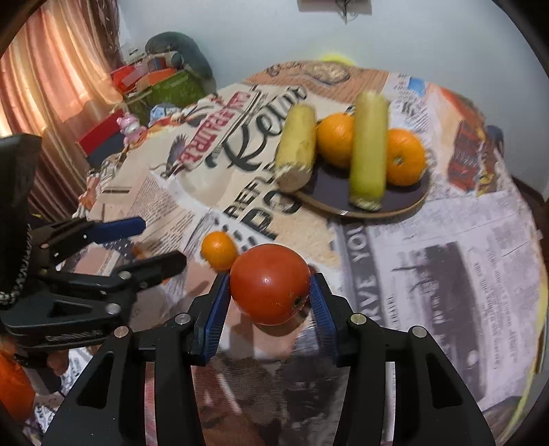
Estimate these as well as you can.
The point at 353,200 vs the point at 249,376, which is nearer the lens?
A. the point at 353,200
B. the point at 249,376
B
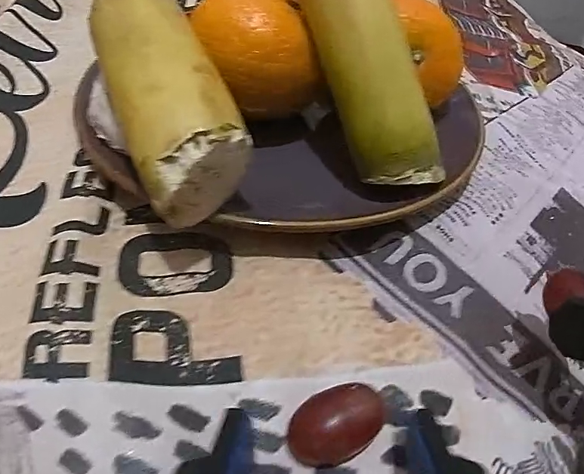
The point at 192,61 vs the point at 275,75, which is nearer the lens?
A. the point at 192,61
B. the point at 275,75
A
